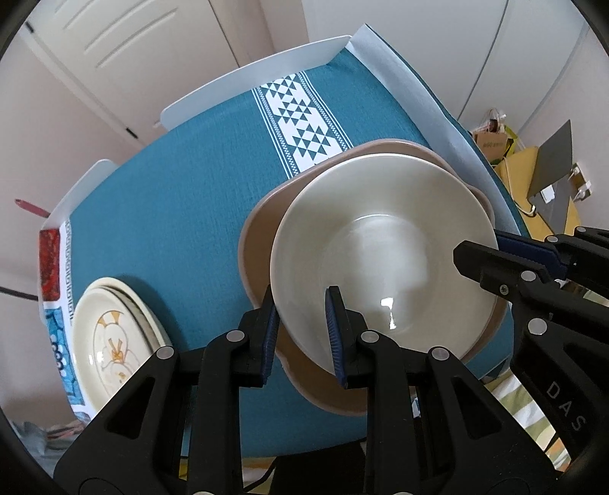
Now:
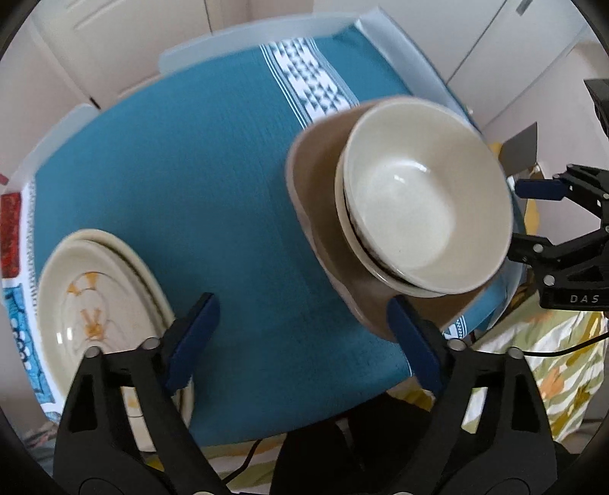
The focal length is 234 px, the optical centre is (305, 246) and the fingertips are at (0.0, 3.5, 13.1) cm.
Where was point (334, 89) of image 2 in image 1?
[325, 129]
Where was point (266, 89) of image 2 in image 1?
[256, 138]
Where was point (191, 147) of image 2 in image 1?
[190, 204]
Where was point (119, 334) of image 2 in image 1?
[136, 361]
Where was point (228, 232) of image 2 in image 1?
[221, 286]
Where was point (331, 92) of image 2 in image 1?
[321, 134]
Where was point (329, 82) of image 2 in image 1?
[319, 122]
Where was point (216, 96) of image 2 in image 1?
[211, 150]
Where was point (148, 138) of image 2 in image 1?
[156, 194]
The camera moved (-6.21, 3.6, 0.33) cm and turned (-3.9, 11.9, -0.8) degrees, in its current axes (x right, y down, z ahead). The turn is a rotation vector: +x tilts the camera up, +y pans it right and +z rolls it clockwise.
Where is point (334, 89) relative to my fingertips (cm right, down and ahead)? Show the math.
Match in image 1: (325, 129)
Lens distortion: too large to triangulate
Depth by eye ~ 23.4 cm
Right of the camera ~ 3.5 cm
Down from the camera ~ -18.9 cm
Offset = (right, down, depth) - fingertips = (3.5, -18.9, 23.4) - (0.0, 3.5, 13.1) = (3.5, -22.4, 10.3) cm
Would closing now pinch that exact spot? no
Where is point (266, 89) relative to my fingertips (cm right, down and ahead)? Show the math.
Match in image 1: (256, 138)
Lens distortion: noticeable, but triangulation still works here
Without the rotation = (256, 138) rotated by (3.9, -11.9, 0.8) degrees = (201, 108)
Shift in x = 201 - 266 = -65 px
Pixels from centre = 201 - 305 = -104 px
Depth = (focal length * move right - pixels from centre * move ahead) / shift = (234 * (-6.21) - (-104) * 0.33) / (-65) = (-1453.14 - (-34.32)) / (-65) = -1418.82 / (-65) = 21.8 cm
Right of the camera ~ -4.4 cm
Down from the camera ~ -17.7 cm
Offset = (right, down, depth) - fingertips = (-4.4, -17.7, 21.8) - (0.0, 3.5, 13.1) = (-4.4, -21.2, 8.7) cm
Would closing now pinch that exact spot? no
